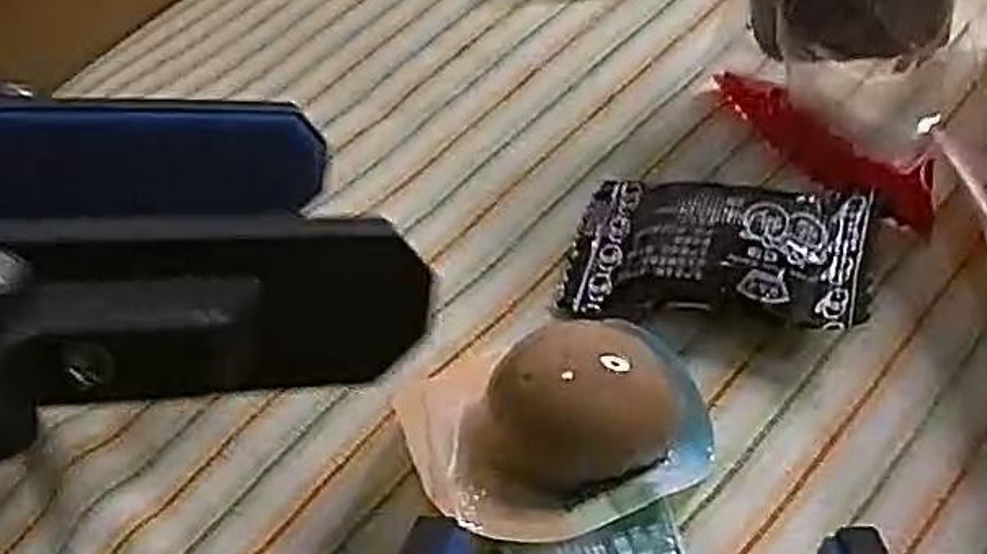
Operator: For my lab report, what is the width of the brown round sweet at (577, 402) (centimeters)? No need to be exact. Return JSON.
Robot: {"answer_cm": 3}
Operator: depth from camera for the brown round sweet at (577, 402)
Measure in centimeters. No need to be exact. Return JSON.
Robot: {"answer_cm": 13}
